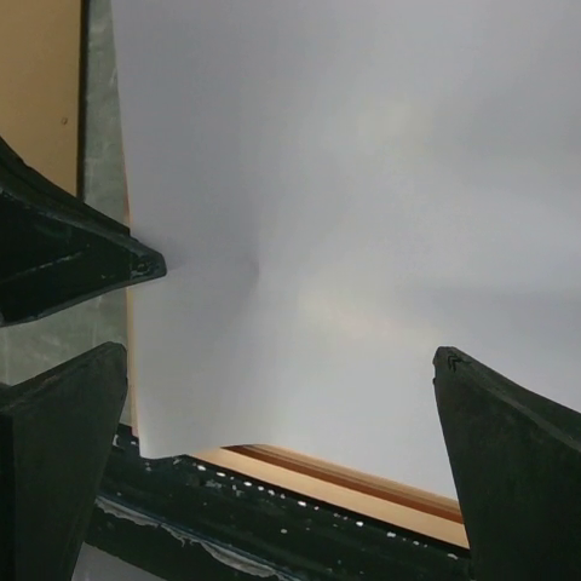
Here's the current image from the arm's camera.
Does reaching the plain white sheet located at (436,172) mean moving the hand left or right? right
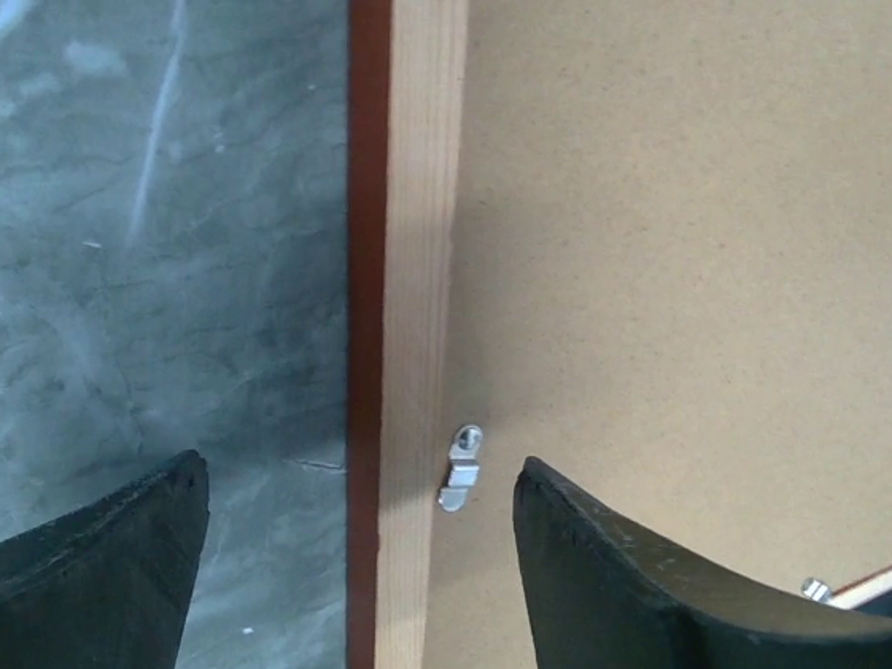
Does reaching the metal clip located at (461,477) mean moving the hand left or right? right
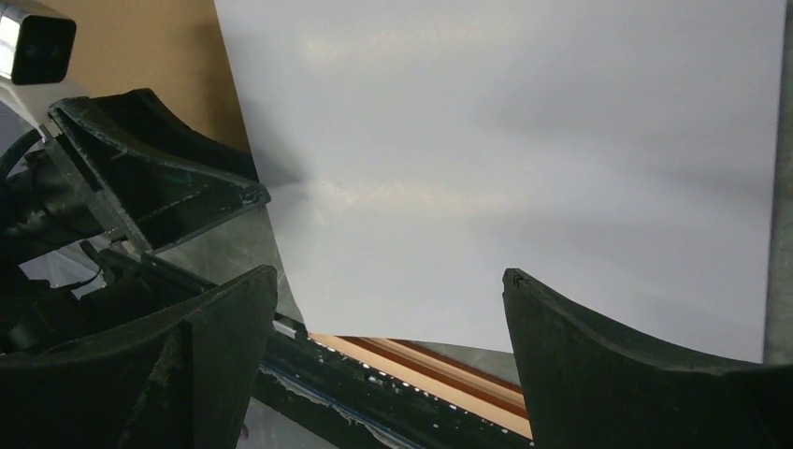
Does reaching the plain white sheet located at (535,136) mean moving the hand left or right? right
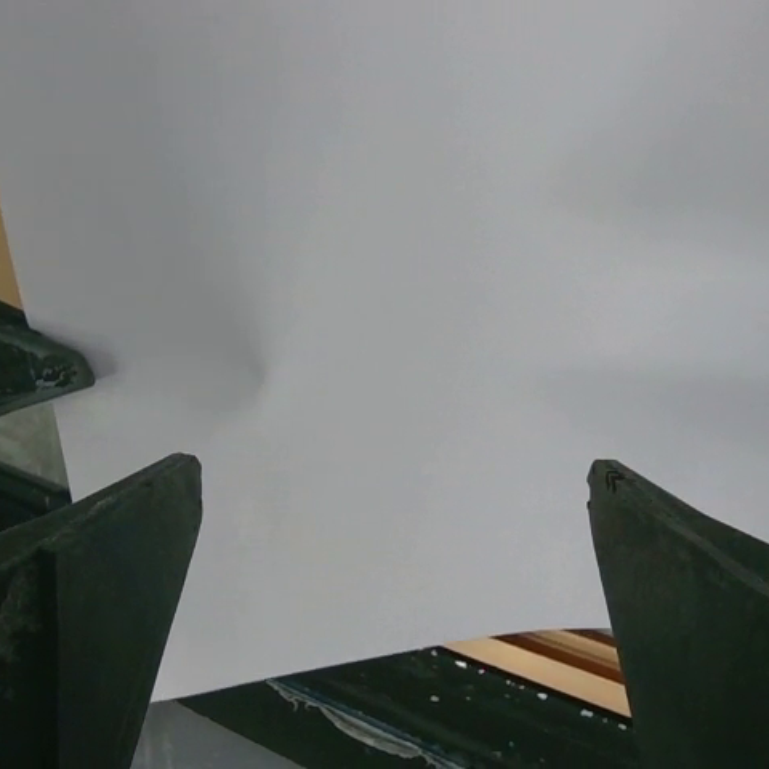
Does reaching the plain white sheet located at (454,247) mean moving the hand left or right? right
